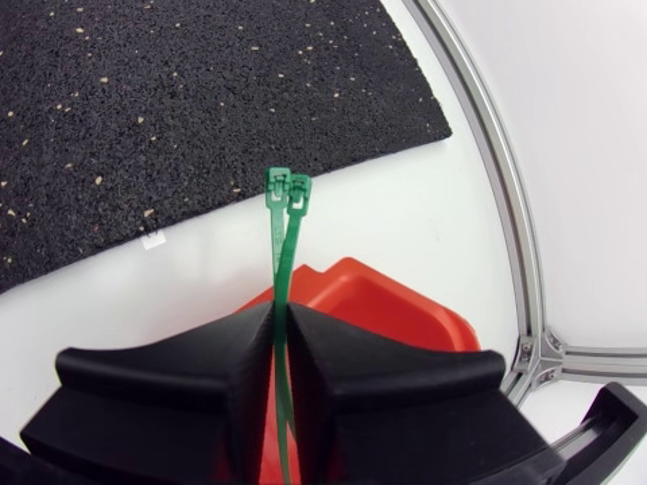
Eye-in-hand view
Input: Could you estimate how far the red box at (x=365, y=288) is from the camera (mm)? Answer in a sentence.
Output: Relative to the camera, the red box at (x=365, y=288) sits at a depth of 150 millimetres.
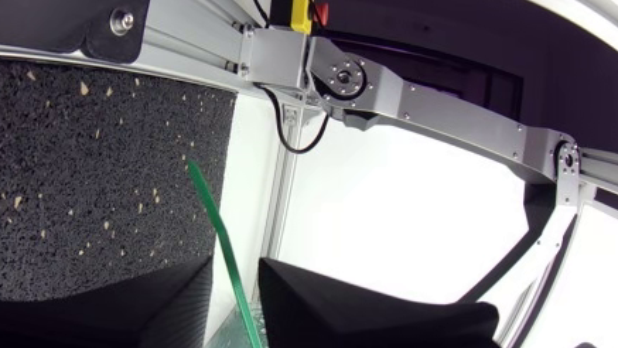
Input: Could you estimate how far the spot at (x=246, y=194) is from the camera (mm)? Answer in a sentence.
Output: Relative to the camera, the spot at (x=246, y=194) sits at a depth of 538 millimetres.
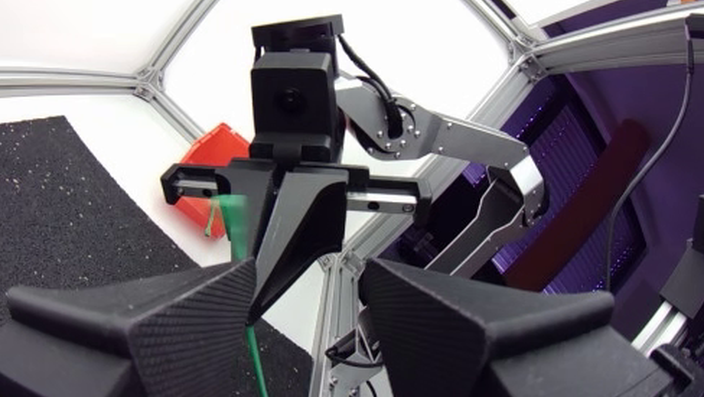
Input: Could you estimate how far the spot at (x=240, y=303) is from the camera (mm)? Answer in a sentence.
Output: Relative to the camera, the spot at (x=240, y=303) sits at a depth of 81 millimetres.
